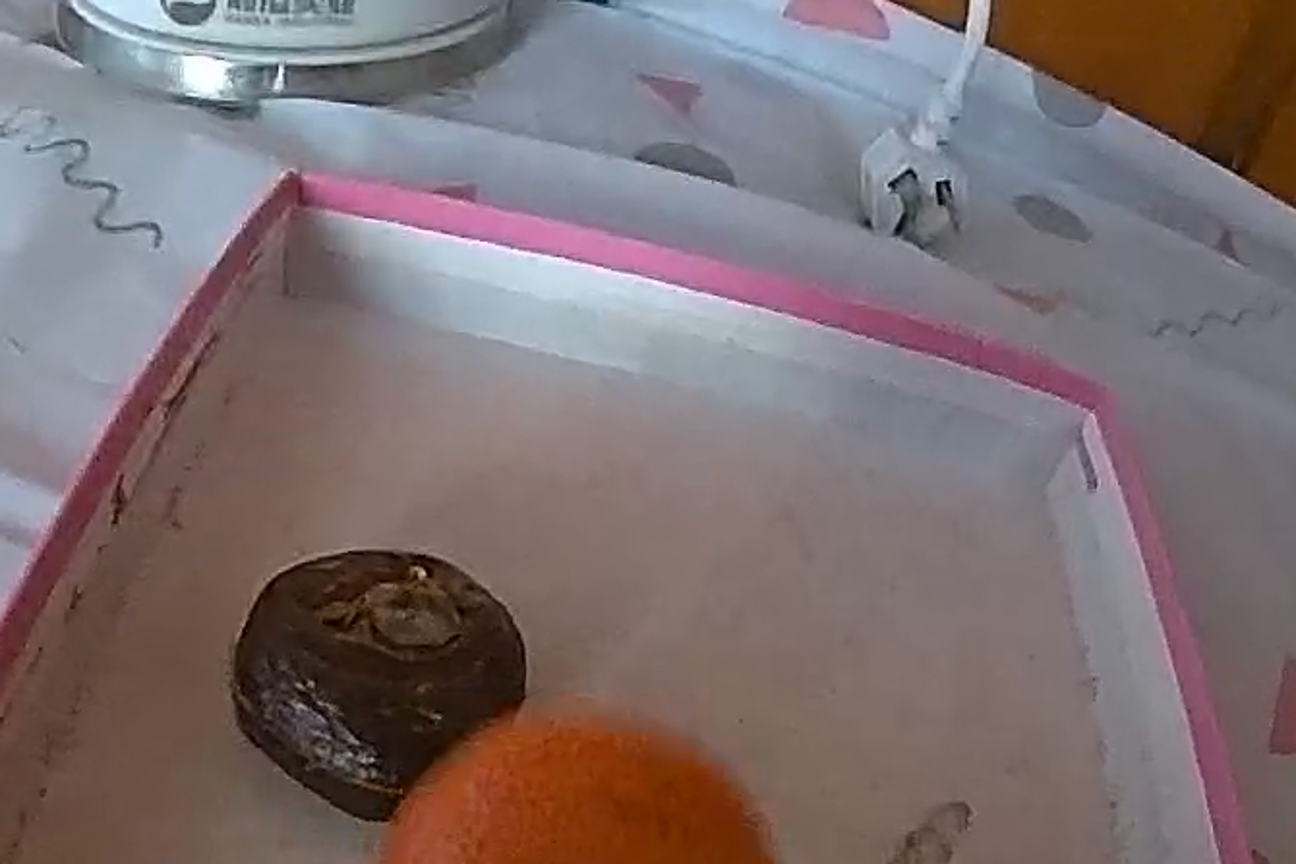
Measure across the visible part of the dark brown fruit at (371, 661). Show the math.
Real size ~ 4.0 cm
Edge pixels: (264, 752), (471, 578)
Apparent size = sqrt((471 - 264)**2 + (752 - 578)**2) = 270 px
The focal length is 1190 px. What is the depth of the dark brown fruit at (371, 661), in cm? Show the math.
Depth = focal length * real size / apparent size = 1190 * 4.0 / 270 = 17.6 cm
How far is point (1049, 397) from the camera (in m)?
0.246
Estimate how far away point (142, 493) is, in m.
0.187
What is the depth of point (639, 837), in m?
0.099
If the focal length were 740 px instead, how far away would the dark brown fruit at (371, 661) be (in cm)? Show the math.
Depth = focal length * real size / apparent size = 740 * 4.0 / 270 = 11.0 cm
